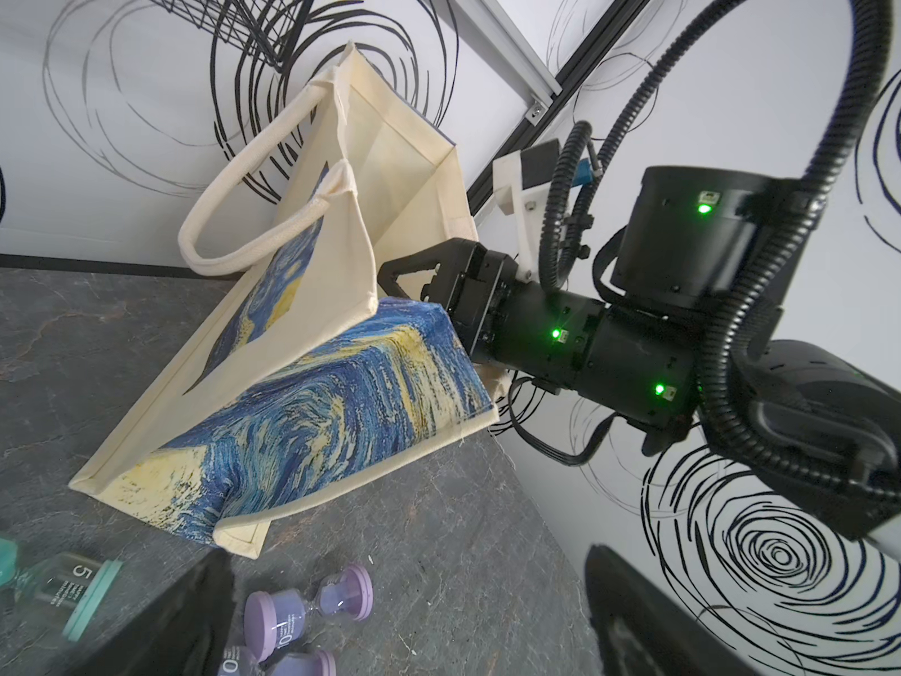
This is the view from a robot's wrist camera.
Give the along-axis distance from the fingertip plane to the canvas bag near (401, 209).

16.5 in.

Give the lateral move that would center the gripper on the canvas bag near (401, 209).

Left by 0.3 in.

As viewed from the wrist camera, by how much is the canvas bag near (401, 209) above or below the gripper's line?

Up by 0.5 in.

